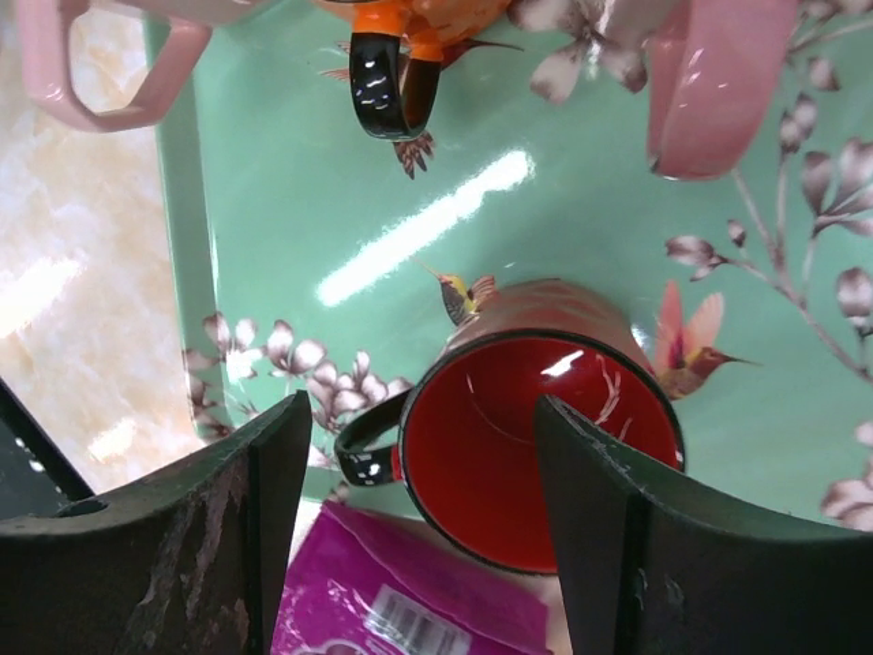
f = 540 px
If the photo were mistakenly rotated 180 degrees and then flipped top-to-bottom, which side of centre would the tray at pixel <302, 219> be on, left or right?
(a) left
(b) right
b
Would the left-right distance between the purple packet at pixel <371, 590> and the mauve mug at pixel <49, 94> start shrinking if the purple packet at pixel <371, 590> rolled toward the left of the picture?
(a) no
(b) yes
b
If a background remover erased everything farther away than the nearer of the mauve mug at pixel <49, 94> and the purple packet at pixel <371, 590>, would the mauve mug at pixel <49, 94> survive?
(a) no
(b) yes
b
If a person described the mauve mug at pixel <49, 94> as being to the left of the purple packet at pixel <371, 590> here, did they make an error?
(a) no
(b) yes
a
